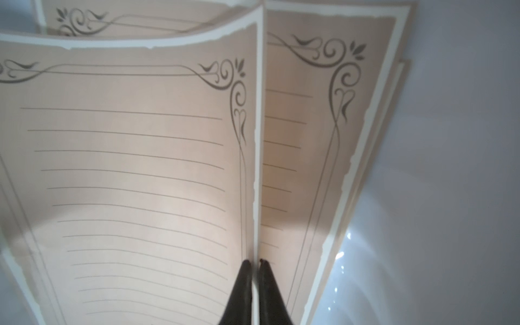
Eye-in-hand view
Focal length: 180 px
Operator: Is the box at column 341, row 254 on the gripper's right or left side?
Robot: right
Operator: Where do I need to move, side to side and up and down, to be pointing at the paper at column 140, row 174?
Robot: left by 7.1 centimetres; up by 3.2 centimetres
Operator: Given the gripper's current pointing direction, how far ahead of the fingertips is the box at column 341, row 254?
Robot: approx. 1.1 centimetres
